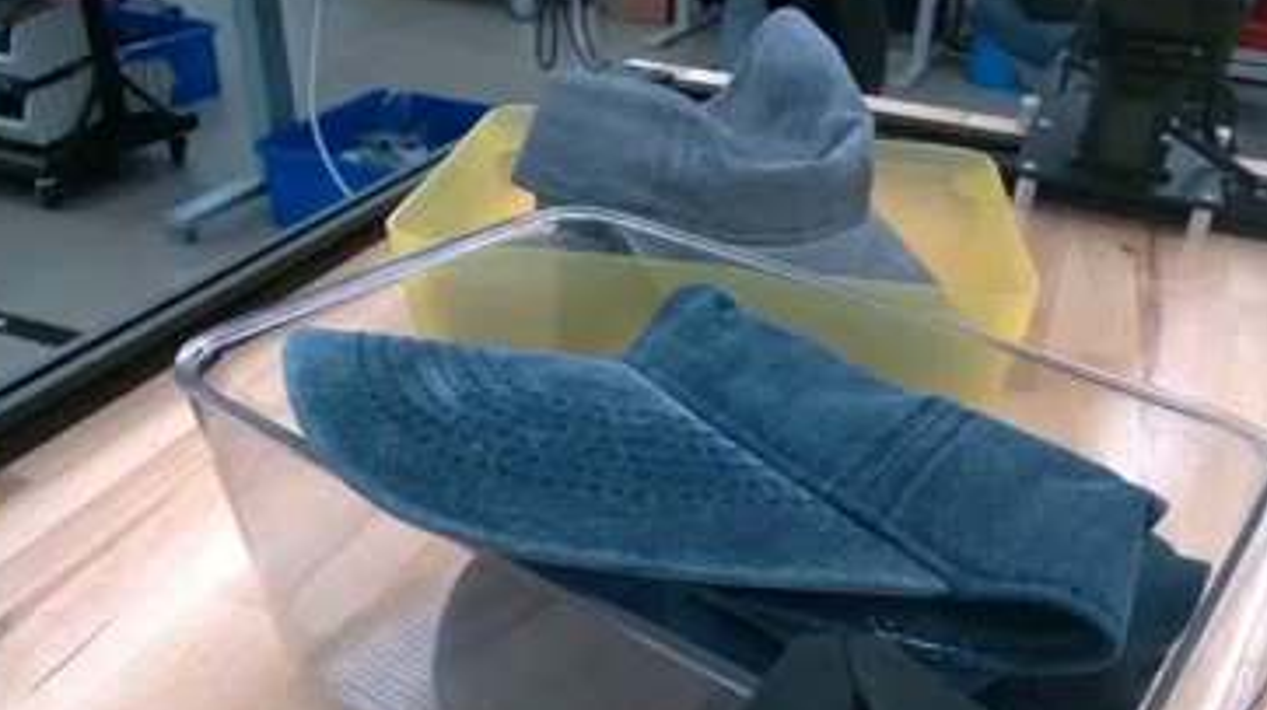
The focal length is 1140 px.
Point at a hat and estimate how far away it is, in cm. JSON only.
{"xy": [862, 512], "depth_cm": 22.7}
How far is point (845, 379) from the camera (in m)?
0.259
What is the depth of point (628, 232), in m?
0.441
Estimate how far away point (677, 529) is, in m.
0.221
